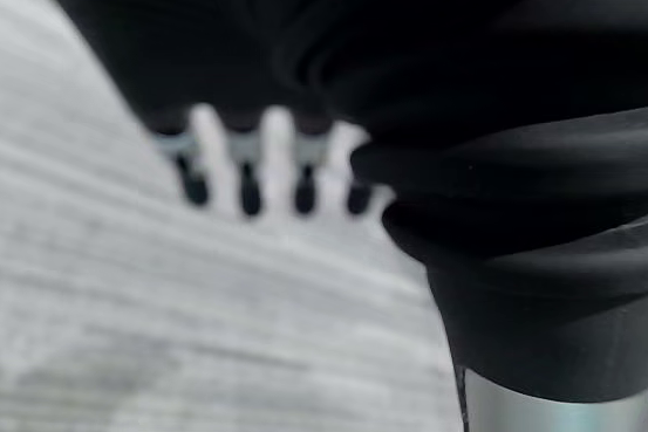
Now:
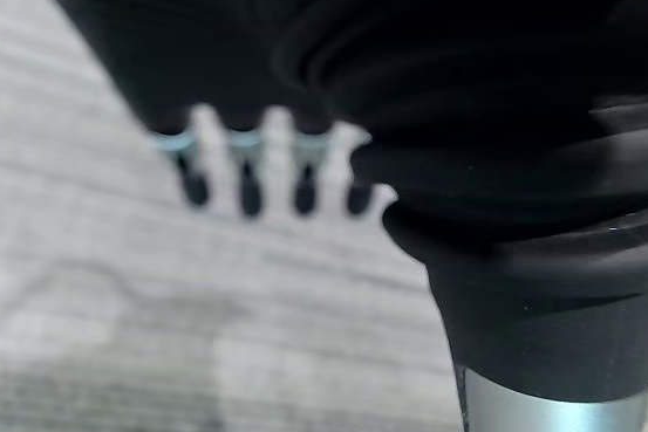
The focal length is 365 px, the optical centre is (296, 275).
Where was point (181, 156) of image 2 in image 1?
on the gripper
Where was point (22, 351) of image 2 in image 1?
out of view
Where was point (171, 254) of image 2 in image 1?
out of view
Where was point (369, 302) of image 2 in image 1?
[209, 377]
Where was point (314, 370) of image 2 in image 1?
out of view
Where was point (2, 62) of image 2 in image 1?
out of view
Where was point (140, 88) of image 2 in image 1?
on the gripper
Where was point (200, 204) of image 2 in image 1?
on the gripper
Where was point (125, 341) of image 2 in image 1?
out of view
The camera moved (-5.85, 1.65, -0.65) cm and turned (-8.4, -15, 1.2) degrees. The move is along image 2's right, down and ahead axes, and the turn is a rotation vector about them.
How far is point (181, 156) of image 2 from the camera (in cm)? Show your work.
Match in image 1: it moves with the camera, so can't triangulate
Depth ≈ 12.9 cm
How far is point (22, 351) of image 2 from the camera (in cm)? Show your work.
Match in image 1: out of view, so can't triangulate
Depth ≈ 24.4 cm
